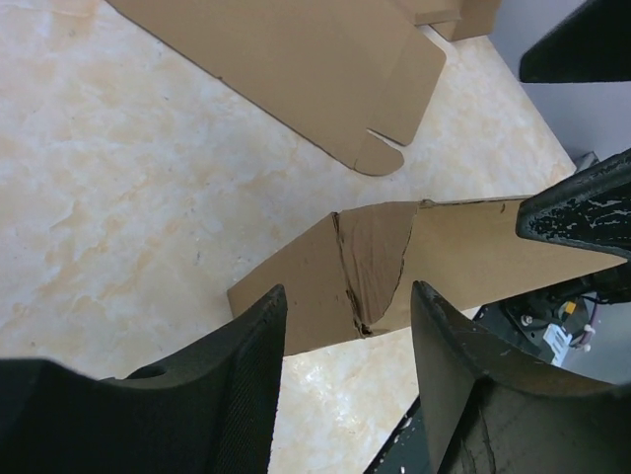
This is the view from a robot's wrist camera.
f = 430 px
Could you check which is nearer to the camera, the surface at (41, 269) or the surface at (147, 106)? surface at (41, 269)
How far off is the surface at (615, 133) from whoever took this picture, in centimeters? Just the number. 66.9
Compare the depth of the surface at (232, 299) and the surface at (600, 146). Which is farther? surface at (600, 146)
For my depth test, please say which of the surface at (42, 169) and the surface at (509, 271) is the farther object. surface at (42, 169)
How much is the distance from the surface at (615, 133) to the surface at (41, 269), in centimeters? Just the number. 80.3
how far is it the surface at (147, 106) to the surface at (232, 299)
Report lengths in centimeters. Just the number. 18.0
Report the point-to-point distance between the surface at (509, 271) and the surface at (600, 146). Report lengths in centimeters. Just the number. 63.7
